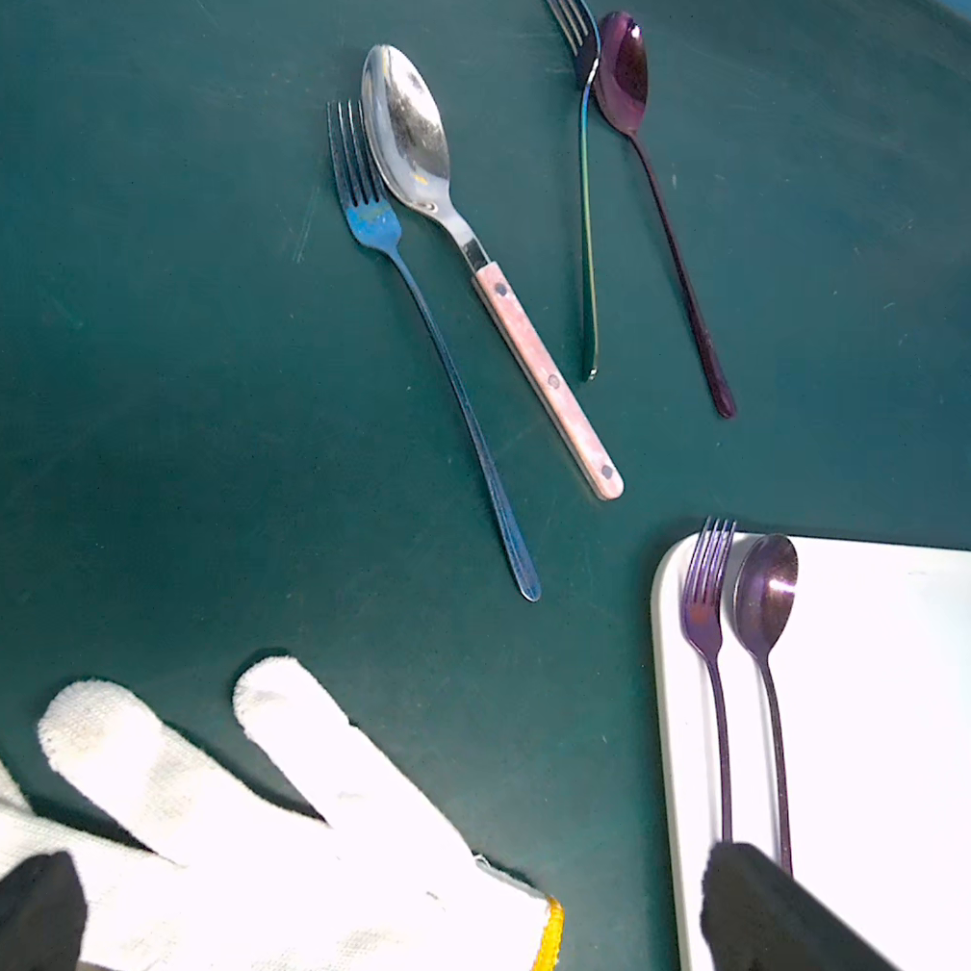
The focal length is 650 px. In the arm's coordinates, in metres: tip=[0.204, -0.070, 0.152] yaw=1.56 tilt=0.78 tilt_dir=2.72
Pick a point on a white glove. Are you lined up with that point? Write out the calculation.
White glove: at (280, 913)
Where the gripper would land if lowered vertically: (245, 730)
Error right in the image ≈ 0.014 m
Error up in the image ≈ -0.053 m
Image right, in the arm's axes = (cos(yaw), sin(yaw)) = (cos(1.56), sin(1.56)) = (0.011, 1.000)
Image up, in the arm's axes = (-sin(yaw), cos(yaw)) = (-1.000, 0.011)
Move = error right × image right + error up × image up = 0.014 × (0.011, 1.000) + (-0.053) × (-1.000, 0.011) = (0.053, 0.013) m
Target = tip + move = (0.204, -0.070) + (0.053, 0.013) = (0.257, -0.057) m
Distance to move = √(0.053² + 0.013²) = 0.055 m
Lined up (within 0.02 m)? 0.055 ≥ 0.02, so no
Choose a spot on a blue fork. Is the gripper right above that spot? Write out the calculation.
Blue fork: at (357, 175)
Where the gripper would land if lowered vertically: (245, 730)
Error right in the image ≈ 0.038 m
Error up in the image ≈ 0.215 m
Image right, in the arm's axes = (cos(yaw), sin(yaw)) = (cos(1.56), sin(1.56)) = (0.011, 1.000)
Image up, in the arm's axes = (-sin(yaw), cos(yaw)) = (-1.000, 0.011)
Move = error right × image right + error up × image up = 0.038 × (0.011, 1.000) + 0.215 × (-1.000, 0.011) = (-0.215, 0.040) m
Target = tip + move = (0.204, -0.070) + (-0.215, 0.040) = (-0.011, -0.030) m
Distance to move = √((-0.215)² + 0.040²) = 0.219 m
Lined up (within 0.02 m)? 0.219 ≥ 0.02, so no
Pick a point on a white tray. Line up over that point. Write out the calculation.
White tray: at (947, 825)
Where the gripper would land if lowered vertically: (245, 730)
Error right in the image ≈ 0.366 m
Error up in the image ≈ -0.060 m
Image right, in the arm's axes = (cos(yaw), sin(yaw)) = (cos(1.56), sin(1.56)) = (0.011, 1.000)
Image up, in the arm's axes = (-sin(yaw), cos(yaw)) = (-1.000, 0.011)
Move = error right × image right + error up × image up = 0.366 × (0.011, 1.000) + (-0.060) × (-1.000, 0.011) = (0.064, 0.365) m
Target = tip + move = (0.204, -0.070) + (0.064, 0.365) = (0.268, 0.295) m
Distance to move = √(0.064² + 0.365²) = 0.371 m
Lined up before the move (within 0.02 m)? 0.371 ≥ 0.02, so no
